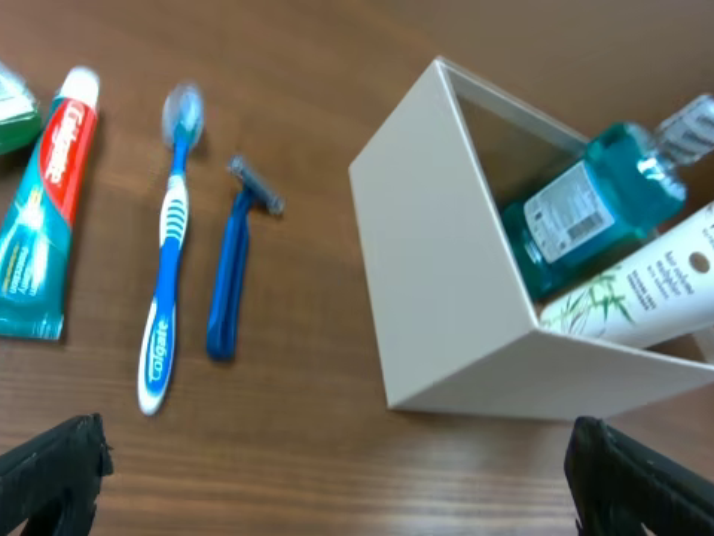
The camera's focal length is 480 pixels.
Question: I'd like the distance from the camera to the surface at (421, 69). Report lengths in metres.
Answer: 0.541 metres

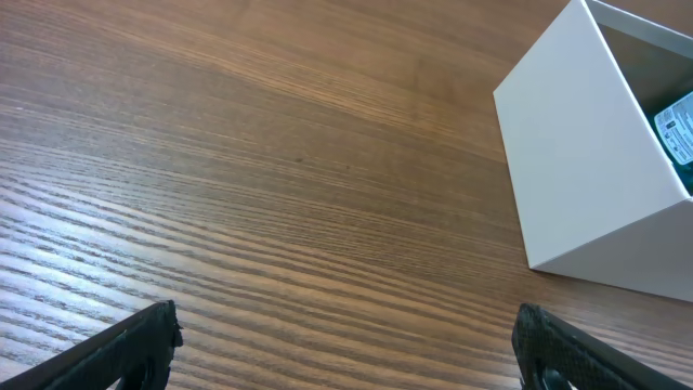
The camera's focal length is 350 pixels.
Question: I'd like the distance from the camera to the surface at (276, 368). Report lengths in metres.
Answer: 0.170 metres

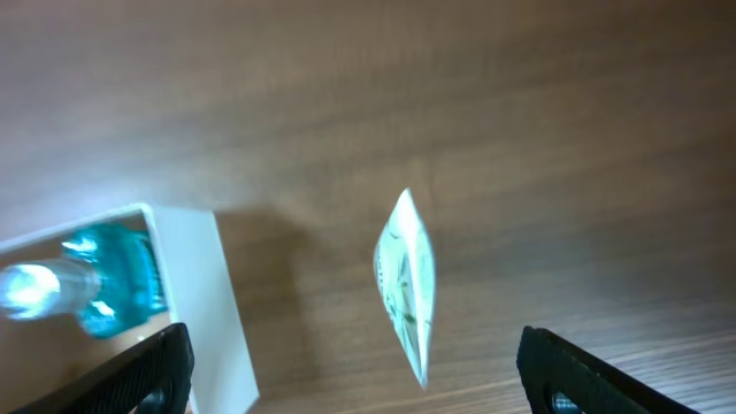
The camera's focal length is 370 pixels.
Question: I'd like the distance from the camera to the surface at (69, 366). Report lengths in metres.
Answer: 0.367 metres

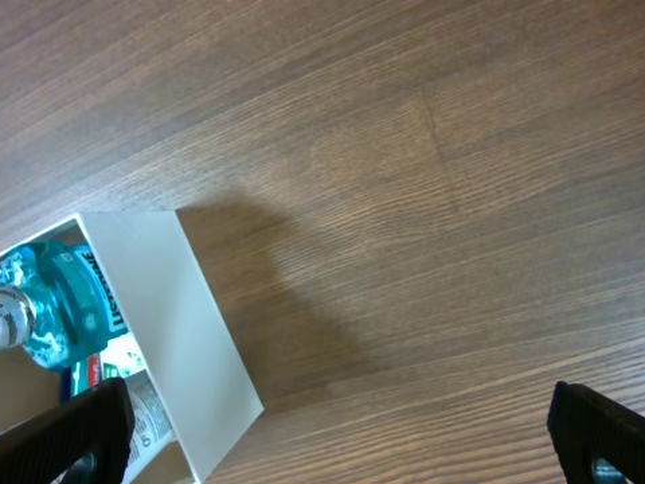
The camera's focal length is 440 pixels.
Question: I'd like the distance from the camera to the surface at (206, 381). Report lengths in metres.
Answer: 0.317 metres

